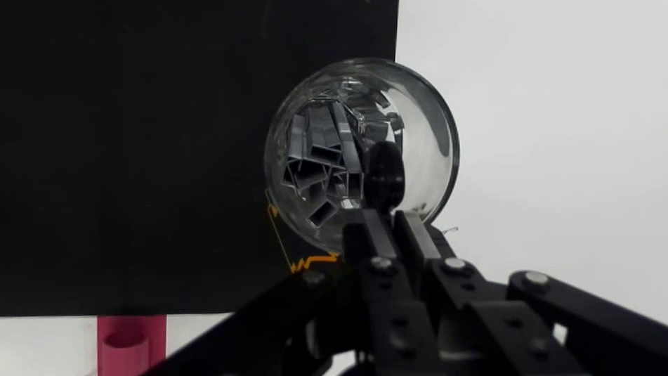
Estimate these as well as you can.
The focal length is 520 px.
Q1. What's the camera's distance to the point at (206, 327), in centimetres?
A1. Roughly 35.0 cm.

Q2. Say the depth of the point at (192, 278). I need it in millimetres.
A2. 338 mm, roughly.

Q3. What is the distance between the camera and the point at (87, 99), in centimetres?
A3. Roughly 30.5 cm.

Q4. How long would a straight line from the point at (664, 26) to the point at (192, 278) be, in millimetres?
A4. That's roughly 359 mm.

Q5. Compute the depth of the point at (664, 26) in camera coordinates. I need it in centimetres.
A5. I'd estimate 35.6 cm.

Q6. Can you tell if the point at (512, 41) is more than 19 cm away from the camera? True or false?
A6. True.

